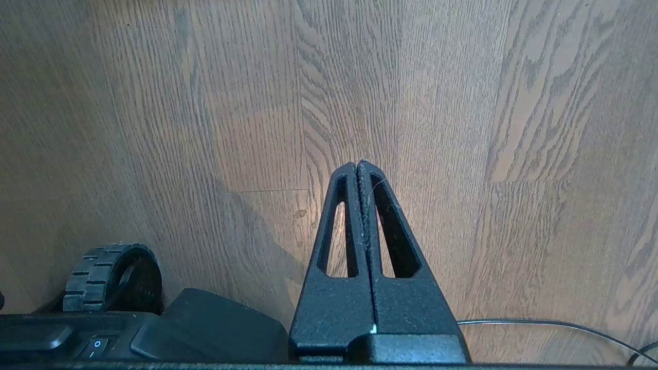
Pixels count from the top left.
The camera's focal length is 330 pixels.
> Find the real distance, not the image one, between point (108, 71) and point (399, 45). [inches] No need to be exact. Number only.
14
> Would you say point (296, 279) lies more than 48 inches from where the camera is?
Nope.
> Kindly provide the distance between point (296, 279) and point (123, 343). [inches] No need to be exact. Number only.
10
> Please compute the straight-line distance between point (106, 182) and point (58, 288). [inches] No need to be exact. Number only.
10
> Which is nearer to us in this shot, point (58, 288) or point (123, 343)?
point (123, 343)
